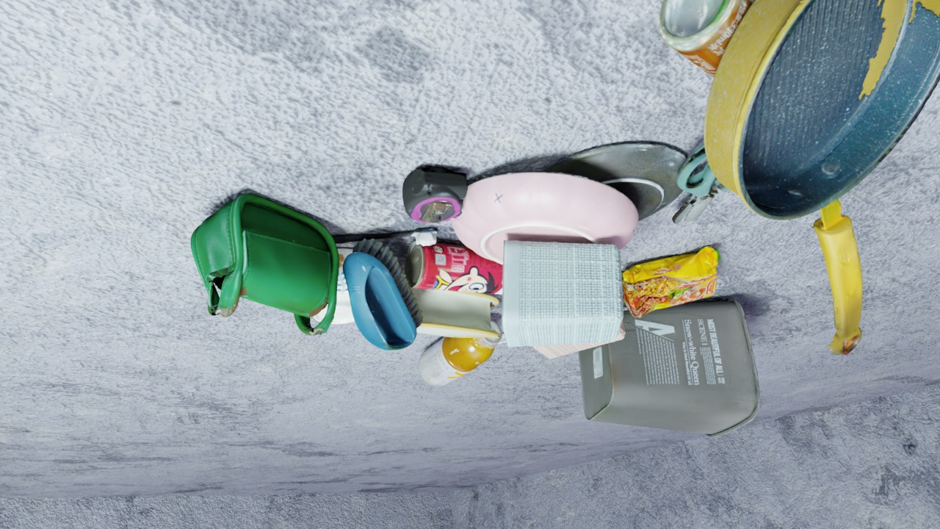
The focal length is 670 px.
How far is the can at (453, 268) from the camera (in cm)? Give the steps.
Opposite edges: (405, 264), (502, 271)
True size ~ 11.3 cm
Size in the image = sqrt((502 - 405)**2 + (271 - 264)**2) = 97 px
Distance = focal length * true size / size in the image = 670 * 11.3 / 97 = 78.1 cm
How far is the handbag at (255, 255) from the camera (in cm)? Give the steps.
Opposite edges: (195, 263), (339, 263)
True size ~ 13.5 cm
Size in the image = 339 - 195 = 144 px
Distance = focal length * true size / size in the image = 670 * 13.5 / 144 = 62.8 cm
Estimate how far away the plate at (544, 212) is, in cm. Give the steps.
Opposite edges: (452, 228), (634, 204)
True size ~ 18.6 cm
Size in the image = sqrt((634 - 452)**2 + (228 - 204)**2) = 184 px
Distance = focal length * true size / size in the image = 670 * 18.6 / 184 = 67.7 cm
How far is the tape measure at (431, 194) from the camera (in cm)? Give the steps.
Opposite edges: (402, 191), (466, 191)
True size ~ 6.0 cm
Size in the image = 466 - 402 = 64 px
Distance = focal length * true size / size in the image = 670 * 6.0 / 64 = 62.8 cm
